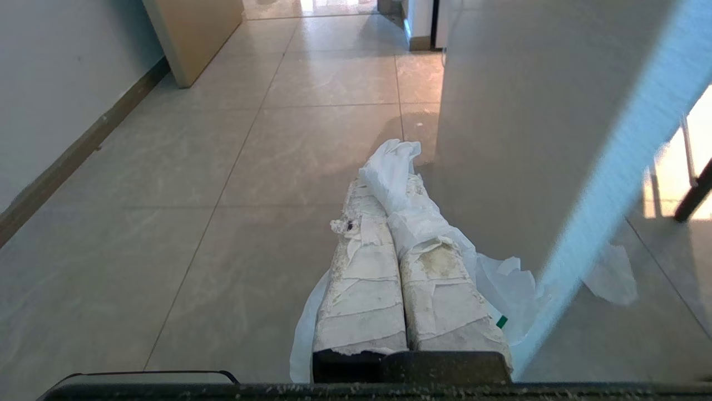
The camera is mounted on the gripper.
Q: Which is the more faraway one, the spot at pixel [469, 194] or the grey counter at [501, 139]?
A: spot at pixel [469, 194]
Q: depth of the spot at pixel [407, 55] relative to the spot at pixel [589, 329], how much more
Answer in cm.
A: 109.7
Q: Find the real distance, not the image one, between the spot at pixel [41, 358] and the grey counter at [501, 139]. Answer in cm.
A: 106.3
Q: Measure how far the spot at pixel [487, 54] and the spot at pixel [49, 79] are from each other. Answer in cm.
A: 147.0
Q: Need to know if the spot at pixel [41, 358] is further from the camera than the spot at pixel [365, 72]. Reply YES or NO.
A: NO
Q: Which of the spot at pixel [487, 54] and the spot at pixel [49, 79] is the camera farther from?
A: spot at pixel [49, 79]
